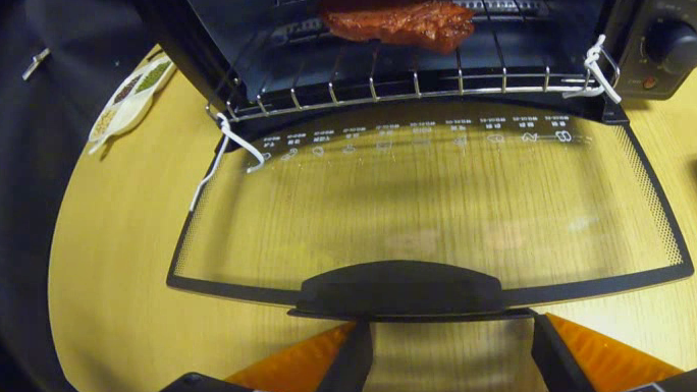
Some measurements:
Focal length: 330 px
Distance of the black door handle seen at [403, 288] from the lens? -> About 15.8cm.
What's the depth of the surface at [421, 246] in this frame? -> About 17.2cm.
Camera-to-surface at [247, 234] range? -> About 21.8cm.
Note to self: check how much farther the surface at [395, 110] is from the camera than the surface at [398, 293]. -> About 5.9cm.
camera to the surface at [659, 63] distance pls -> About 11.0cm.
At what distance from the camera does the surface at [521, 296] appear? -> About 13.9cm.
Along the viewing direction, how far away is the surface at [262, 106]? -> About 21.5cm.
